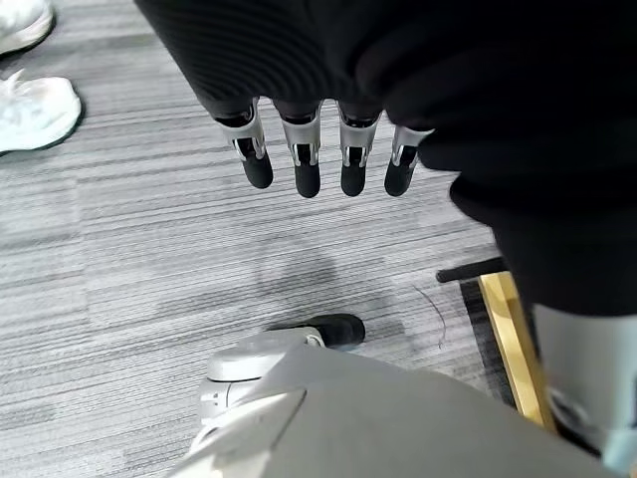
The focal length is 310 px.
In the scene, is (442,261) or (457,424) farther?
(442,261)

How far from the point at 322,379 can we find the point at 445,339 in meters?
0.46

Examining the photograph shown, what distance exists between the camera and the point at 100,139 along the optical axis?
1.754 feet

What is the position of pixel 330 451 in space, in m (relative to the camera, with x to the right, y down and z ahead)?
(0.002, 0.057, 0.091)

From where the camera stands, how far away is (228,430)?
4.58 inches

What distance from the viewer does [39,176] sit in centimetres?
51.1

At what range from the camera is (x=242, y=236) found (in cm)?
53.9

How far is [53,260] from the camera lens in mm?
495

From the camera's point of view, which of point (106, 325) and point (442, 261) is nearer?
point (106, 325)

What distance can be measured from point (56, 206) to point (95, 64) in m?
0.27

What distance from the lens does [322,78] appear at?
3.09 inches

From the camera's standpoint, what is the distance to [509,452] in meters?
0.08

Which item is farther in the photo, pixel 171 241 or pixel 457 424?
pixel 171 241

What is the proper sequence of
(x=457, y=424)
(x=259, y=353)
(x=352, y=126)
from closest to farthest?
(x=457, y=424) → (x=352, y=126) → (x=259, y=353)

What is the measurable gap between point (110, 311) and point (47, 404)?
15.9 cm

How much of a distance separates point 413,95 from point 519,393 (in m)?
0.53

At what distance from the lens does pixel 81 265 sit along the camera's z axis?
49.9 cm

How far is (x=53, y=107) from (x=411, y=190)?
0.65 m

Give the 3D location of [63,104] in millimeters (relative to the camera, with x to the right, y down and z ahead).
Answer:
(-449, -262, 532)

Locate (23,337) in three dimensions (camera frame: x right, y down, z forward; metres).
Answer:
(-0.461, 0.122, 0.473)

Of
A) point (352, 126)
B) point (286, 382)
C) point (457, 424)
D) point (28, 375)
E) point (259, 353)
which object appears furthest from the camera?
point (28, 375)

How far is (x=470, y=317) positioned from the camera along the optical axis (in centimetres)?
55.6

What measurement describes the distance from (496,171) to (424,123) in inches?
0.69
